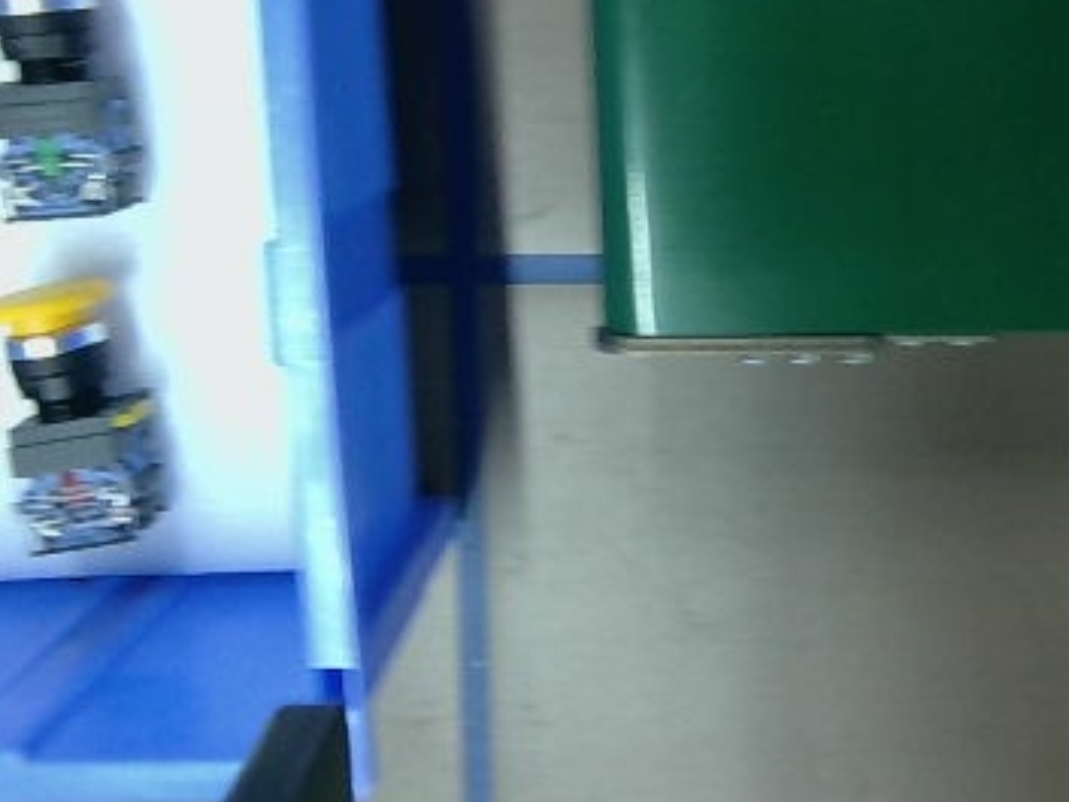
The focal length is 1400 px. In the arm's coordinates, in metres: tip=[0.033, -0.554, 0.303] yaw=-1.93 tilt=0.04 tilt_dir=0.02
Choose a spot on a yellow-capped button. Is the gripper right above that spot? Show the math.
Yellow-capped button: at (52, 310)
Going straight down, the gripper lands at: (747, 366)
Gap right in the picture ≈ -0.205 m
Gap up in the picture ≈ 0.019 m
Picture right, in the arm's axes = (cos(yaw), sin(yaw)) = (cos(-1.93), sin(-1.93)) = (-0.352, -0.936)
Picture up, in the arm's axes = (-sin(yaw), cos(yaw)) = (0.936, -0.352)
Move = gap right × picture right + gap up × picture up = -0.205 × (-0.352, -0.936) + 0.019 × (0.936, -0.352) = (0.090, 0.185) m
Goal = tip + move = (0.033, -0.554) + (0.090, 0.185) = (0.123, -0.369) m
Distance to move = √(0.090² + 0.185²) = 0.206 m
Lined up (within 0.02 m)? 0.206 ≥ 0.02, so no
